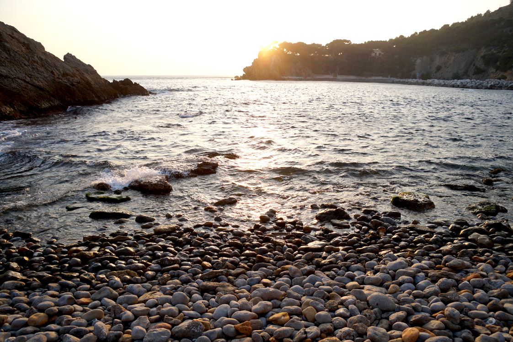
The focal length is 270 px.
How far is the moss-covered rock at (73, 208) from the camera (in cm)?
603.9
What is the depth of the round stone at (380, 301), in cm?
305.7
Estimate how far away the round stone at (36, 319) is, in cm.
282.2
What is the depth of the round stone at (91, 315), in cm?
292.8
